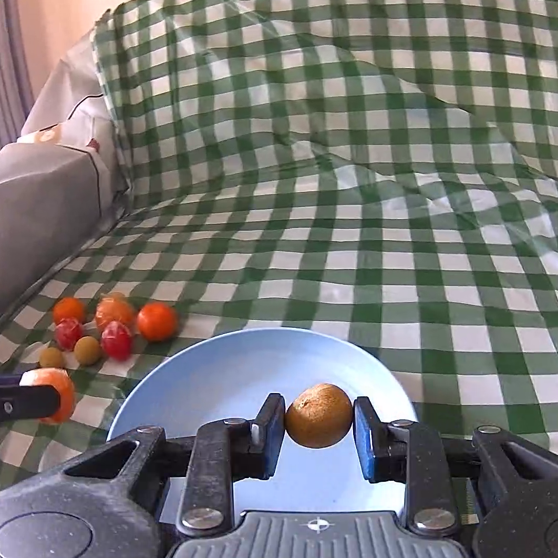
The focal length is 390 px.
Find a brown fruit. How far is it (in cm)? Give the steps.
Pixel: (319, 419)
Edge pixels: (295, 441), (344, 393)
Span in the image = √((344 − 295)² + (441 − 393)²) = 69 px
Physical span ≈ 2.3 cm
Depth = focal length × physical span / span in the image = 390 × 2.3 / 69 = 13.0 cm
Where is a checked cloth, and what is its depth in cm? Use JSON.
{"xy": [479, 172], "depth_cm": 50.9}
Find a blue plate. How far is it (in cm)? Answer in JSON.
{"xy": [225, 376], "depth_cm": 29.2}
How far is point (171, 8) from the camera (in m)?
0.500
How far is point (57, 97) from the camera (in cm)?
57.7
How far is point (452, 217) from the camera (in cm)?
46.5
